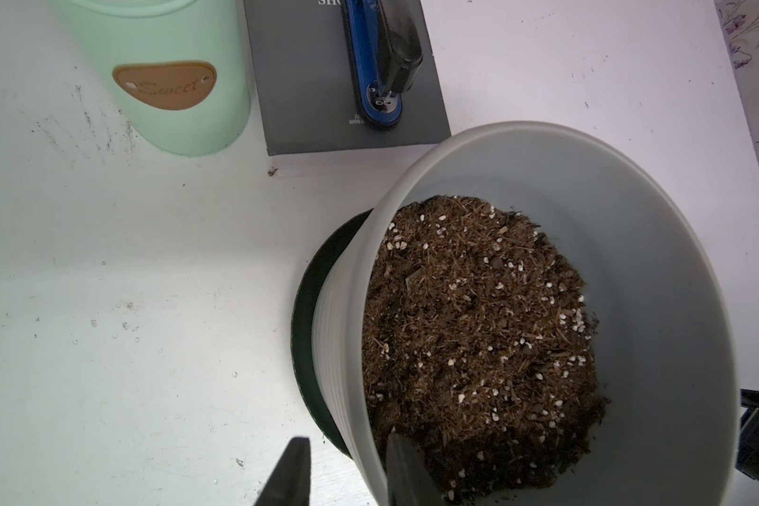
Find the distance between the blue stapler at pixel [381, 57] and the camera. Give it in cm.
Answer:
23.7
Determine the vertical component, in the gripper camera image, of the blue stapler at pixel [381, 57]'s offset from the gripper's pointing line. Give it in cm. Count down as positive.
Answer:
-11.5
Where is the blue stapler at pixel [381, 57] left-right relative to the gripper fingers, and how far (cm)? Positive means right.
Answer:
+2.3
